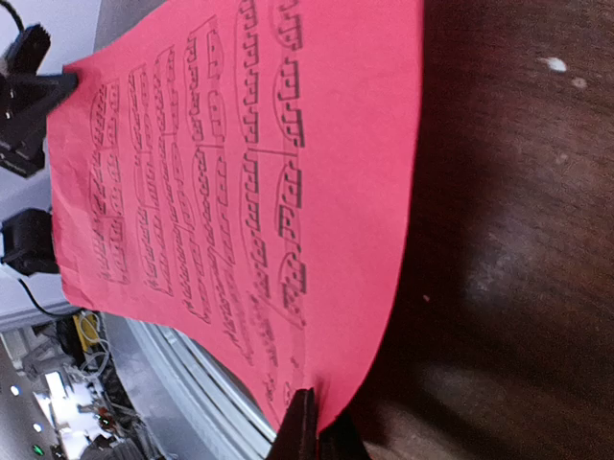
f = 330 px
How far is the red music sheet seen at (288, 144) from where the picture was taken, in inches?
3.7 inches.

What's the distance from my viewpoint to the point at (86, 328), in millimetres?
749 millimetres.

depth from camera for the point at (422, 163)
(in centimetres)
7.9 centimetres.

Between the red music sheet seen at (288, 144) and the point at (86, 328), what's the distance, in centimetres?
96.7 centimetres.

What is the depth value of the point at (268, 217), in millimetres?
107 millimetres.

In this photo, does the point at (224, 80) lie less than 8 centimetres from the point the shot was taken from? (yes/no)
No.

